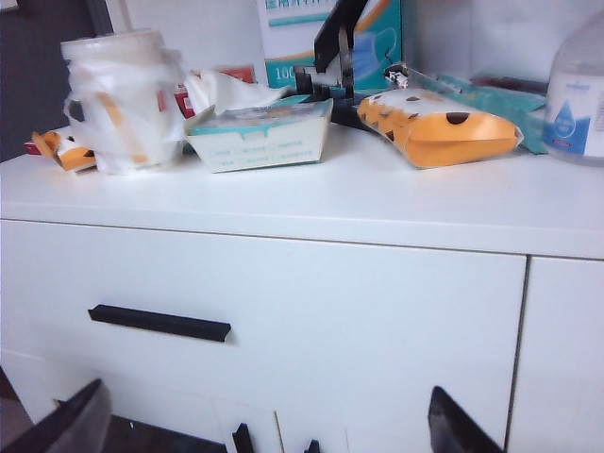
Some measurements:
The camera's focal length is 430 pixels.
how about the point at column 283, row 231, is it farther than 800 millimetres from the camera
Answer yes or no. no
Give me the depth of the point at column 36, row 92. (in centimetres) 89.2 centimetres
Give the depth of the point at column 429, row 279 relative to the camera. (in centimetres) 28.6 centimetres
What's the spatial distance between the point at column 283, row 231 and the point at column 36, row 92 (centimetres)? 84.4 centimetres
